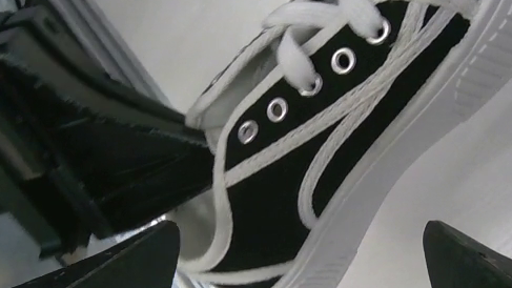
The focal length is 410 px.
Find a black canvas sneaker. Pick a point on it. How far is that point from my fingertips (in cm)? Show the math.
Where the fingertips would meet: at (300, 226), depth ≈ 14.9 cm
Black canvas sneaker: at (427, 9), depth ≈ 12.7 cm
Forward = object depth - fingertip depth = 12.7 - 14.9 = -2.2 cm
Right of the fingertips ≈ 4.0 cm
Down from the fingertips ≈ -7.0 cm
Distance = √(forward² + right² + down²) = √((-2.2)² + 4.0² + (-7.0)²) = 8.4 cm
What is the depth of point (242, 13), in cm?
40.7
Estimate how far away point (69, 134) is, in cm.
17.3
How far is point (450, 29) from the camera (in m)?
0.13
